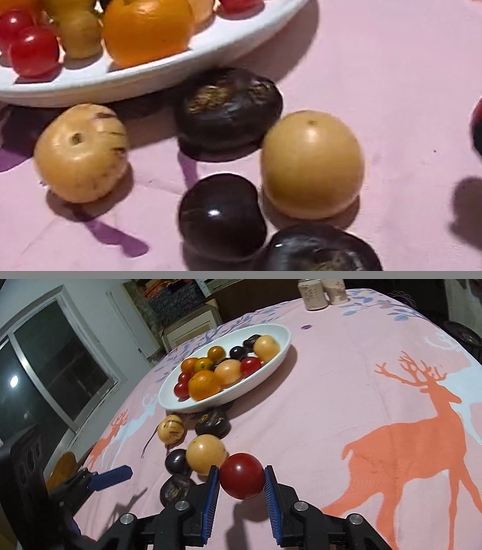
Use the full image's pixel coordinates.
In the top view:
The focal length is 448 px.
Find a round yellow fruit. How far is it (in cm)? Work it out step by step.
Location: (311, 164)
Opposite edges: (260, 165), (365, 165)
Size in the image = 365 - 260 = 105 px
Physical size ≈ 3.8 cm
Distance = focal length × physical size / size in the image = 448 × 3.8 / 105 = 16.2 cm
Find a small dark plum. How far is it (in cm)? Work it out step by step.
Location: (223, 216)
Opposite edges: (207, 176), (234, 264)
Size in the image = √((234 - 207)² + (264 - 176)²) = 92 px
Physical size ≈ 3.2 cm
Distance = focal length × physical size / size in the image = 448 × 3.2 / 92 = 15.6 cm
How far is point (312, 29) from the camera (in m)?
0.27
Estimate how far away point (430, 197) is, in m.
0.18
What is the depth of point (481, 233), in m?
0.17
